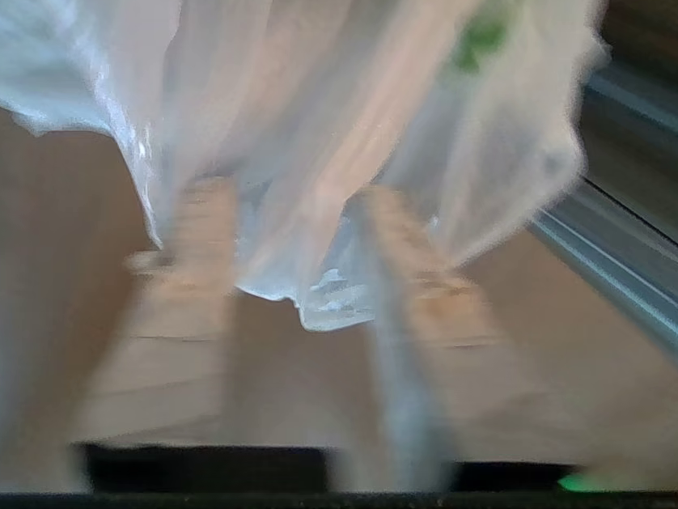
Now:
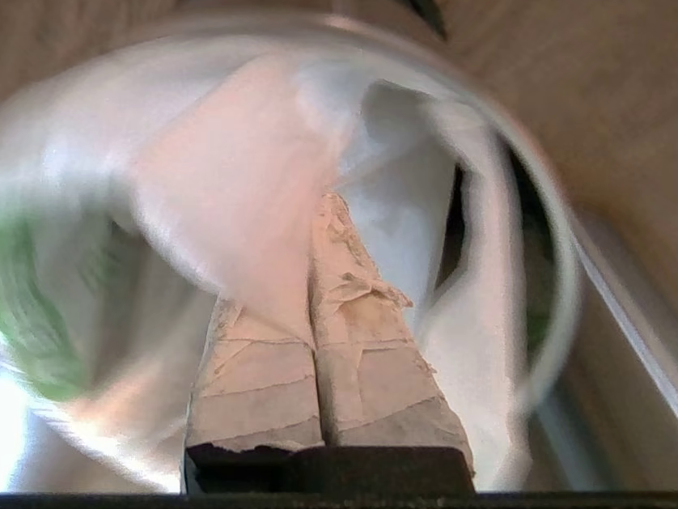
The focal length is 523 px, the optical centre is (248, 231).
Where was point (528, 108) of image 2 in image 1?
out of view
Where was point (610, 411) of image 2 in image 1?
[664, 30]
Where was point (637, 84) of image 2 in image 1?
out of view
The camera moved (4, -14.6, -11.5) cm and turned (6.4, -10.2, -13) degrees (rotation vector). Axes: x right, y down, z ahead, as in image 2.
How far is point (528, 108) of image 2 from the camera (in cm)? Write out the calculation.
Same point in image 1: out of view, so can't triangulate
Estimated depth ≈ 44.4 cm
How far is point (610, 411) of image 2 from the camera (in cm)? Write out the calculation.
Same point in image 1: (664, 30)
Lens distortion: too large to triangulate
Estimated depth ≈ 35.9 cm
